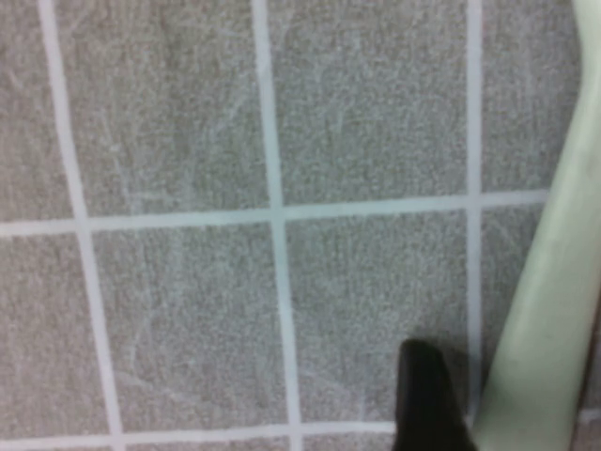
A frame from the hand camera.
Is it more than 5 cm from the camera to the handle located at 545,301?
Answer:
Yep.
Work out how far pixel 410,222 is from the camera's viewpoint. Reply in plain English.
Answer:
11.9 cm.
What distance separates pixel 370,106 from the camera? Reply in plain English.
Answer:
The camera is 11.4 cm from pixel 370,106.
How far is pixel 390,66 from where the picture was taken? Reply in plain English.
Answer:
Depth: 11.2 cm.
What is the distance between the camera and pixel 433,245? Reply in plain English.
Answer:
Roughly 12.0 cm from the viewpoint.
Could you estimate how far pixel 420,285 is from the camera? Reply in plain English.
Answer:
12.2 cm or so.
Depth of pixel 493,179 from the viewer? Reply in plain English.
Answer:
That's 11.6 cm.
